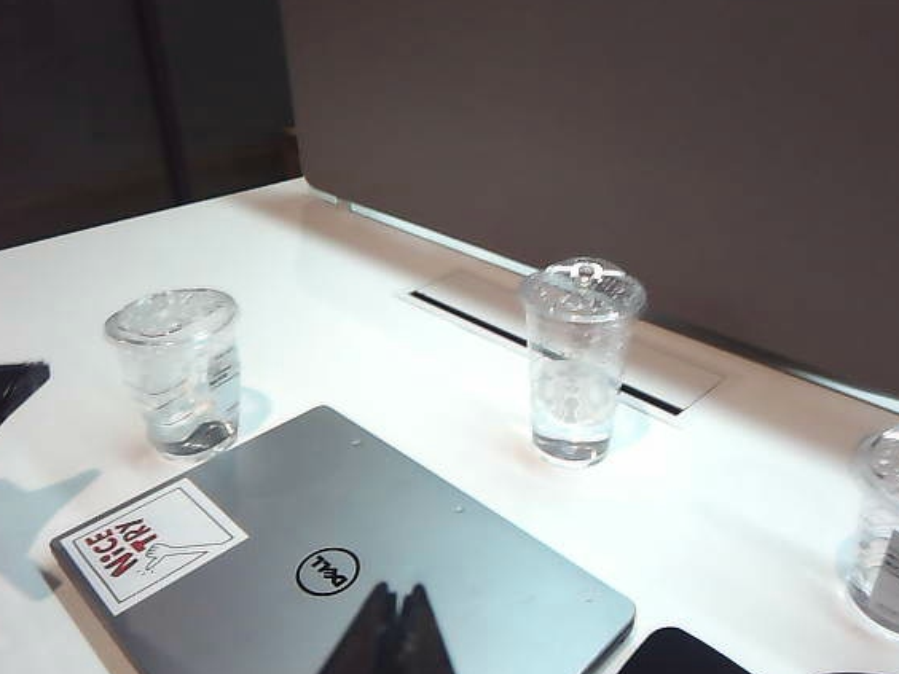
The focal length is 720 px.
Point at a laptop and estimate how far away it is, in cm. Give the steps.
Position in the image: (230, 576)
Edge pixels: (59, 564), (565, 560)
Size in the image = √((565 - 59)² + (564 - 560)²) = 506 px
Real size ≈ 33.2 cm
Distance = focal length × real size / size in the image = 720 × 33.2 / 506 = 47.2 cm
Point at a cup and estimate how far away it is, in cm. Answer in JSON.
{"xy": [172, 337], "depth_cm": 54.0}
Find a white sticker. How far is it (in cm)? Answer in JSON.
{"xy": [155, 539], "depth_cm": 49.5}
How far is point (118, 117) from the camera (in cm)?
258.4
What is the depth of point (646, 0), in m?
0.657
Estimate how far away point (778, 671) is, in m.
0.424
